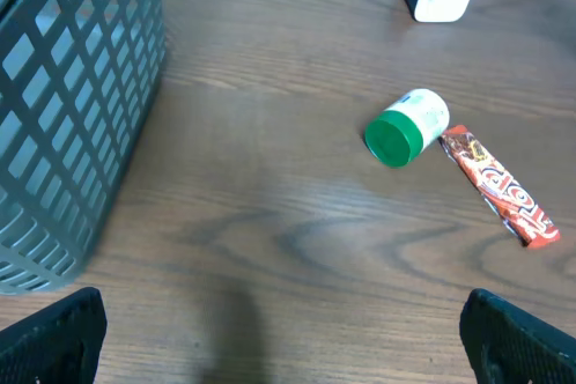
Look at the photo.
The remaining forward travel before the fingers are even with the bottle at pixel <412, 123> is 0.33 m.
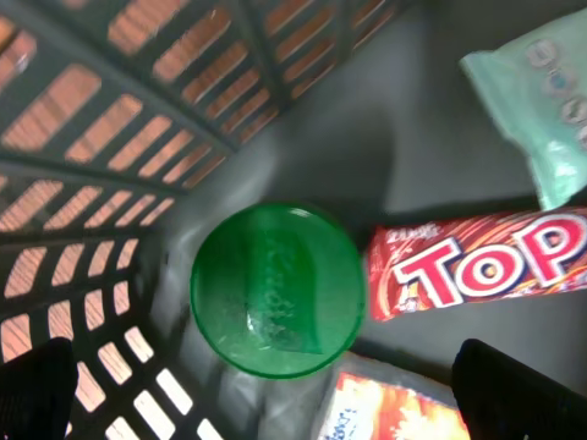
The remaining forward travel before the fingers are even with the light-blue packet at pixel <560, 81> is 0.12 m.
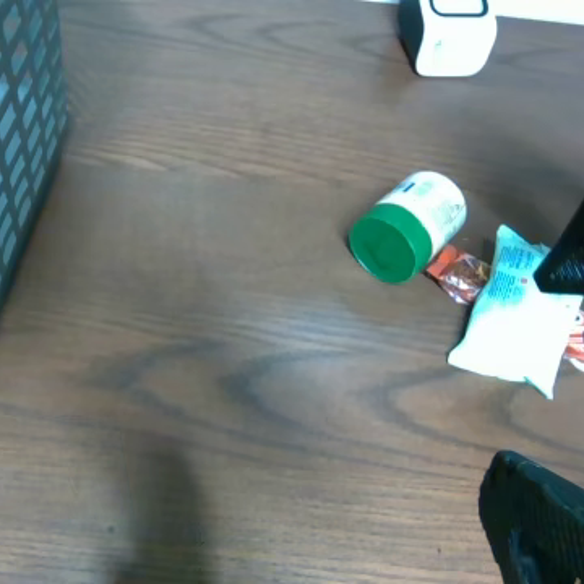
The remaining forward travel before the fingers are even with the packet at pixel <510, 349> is 0.29 m.
